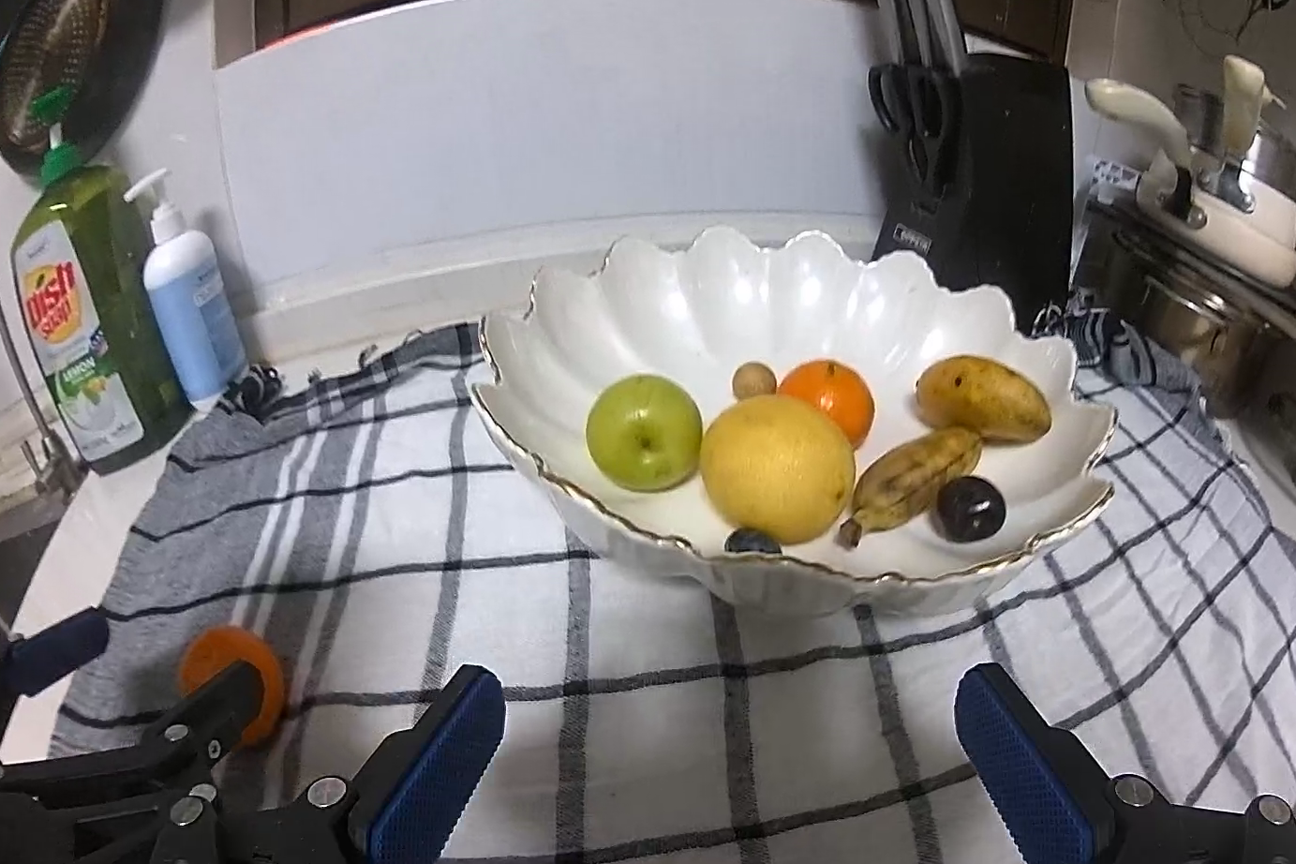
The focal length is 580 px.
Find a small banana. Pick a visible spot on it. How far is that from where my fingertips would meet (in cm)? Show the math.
Where the fingertips would meet: pixel (733, 662), depth ≈ 12.9 cm
Small banana: pixel (913, 473), depth ≈ 22.9 cm
Ahead = object depth − fingertip depth = 22.9 − 12.9 = 10.0 cm
Right of the fingertips ≈ 7.5 cm
Down from the fingertips ≈ -4.8 cm
Straight-line distance = √(ahead² + right² + down²) = √(10.0² + 7.5² + (-4.8)²) = 13.4 cm
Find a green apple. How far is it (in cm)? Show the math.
Location: (643, 433)
Opposite edges: (644, 374), (644, 492)
Size in the image = 492 − 374 = 118 px
Physical size ≈ 4.8 cm
Distance = focal length × physical size / size in the image = 580 × 4.8 / 118 = 23.6 cm
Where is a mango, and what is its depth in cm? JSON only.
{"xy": [983, 398], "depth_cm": 24.5}
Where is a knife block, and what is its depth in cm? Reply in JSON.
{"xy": [978, 178], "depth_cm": 31.0}
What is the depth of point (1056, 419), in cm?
24.5
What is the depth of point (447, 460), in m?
0.269
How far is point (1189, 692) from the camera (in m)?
0.188
